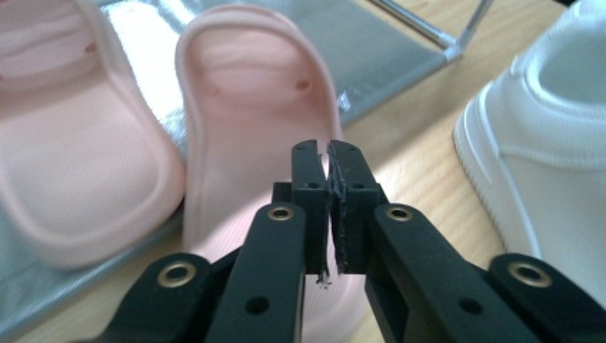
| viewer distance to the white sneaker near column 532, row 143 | 16.3cm |
